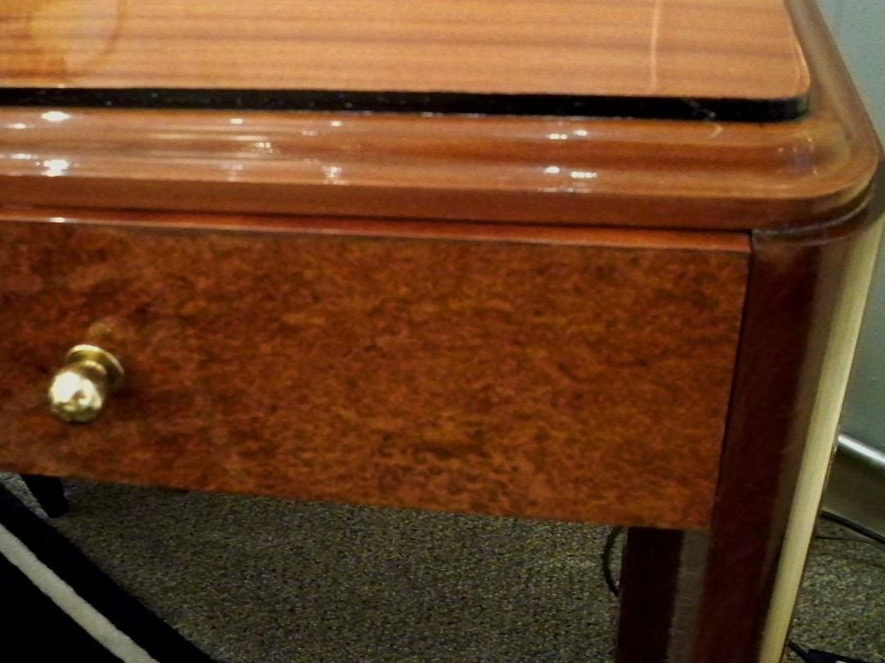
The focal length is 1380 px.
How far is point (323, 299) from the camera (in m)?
0.475
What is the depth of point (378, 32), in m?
0.498
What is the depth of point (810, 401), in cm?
47.4
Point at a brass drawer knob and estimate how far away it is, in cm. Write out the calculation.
Position in the image: (85, 383)
Edge pixels: (59, 417), (108, 352)
Size in the image = sqrt((108 - 59)^2 + (417 - 352)^2) = 81 px
Real size ≈ 2.9 cm
Distance from the camera = focal length * real size / size in the image = 1380 * 2.9 / 81 = 49.4 cm
